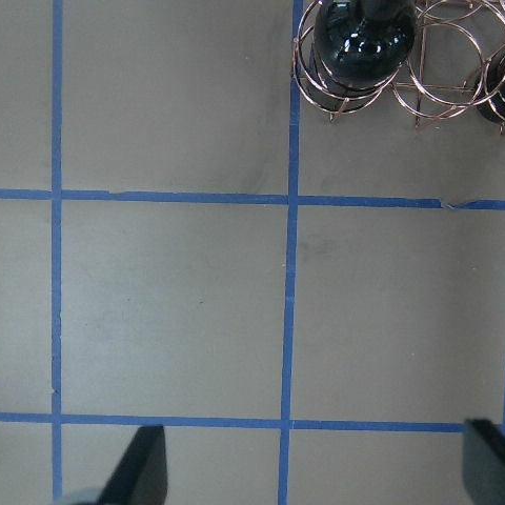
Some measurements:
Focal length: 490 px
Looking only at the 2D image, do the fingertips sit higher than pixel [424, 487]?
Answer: yes
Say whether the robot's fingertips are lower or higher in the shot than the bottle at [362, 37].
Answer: lower
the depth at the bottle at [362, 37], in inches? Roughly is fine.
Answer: 12in
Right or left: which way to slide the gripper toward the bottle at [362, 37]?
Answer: right
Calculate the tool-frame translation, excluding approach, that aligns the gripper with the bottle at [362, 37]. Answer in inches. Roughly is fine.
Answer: 2in right; 7in up
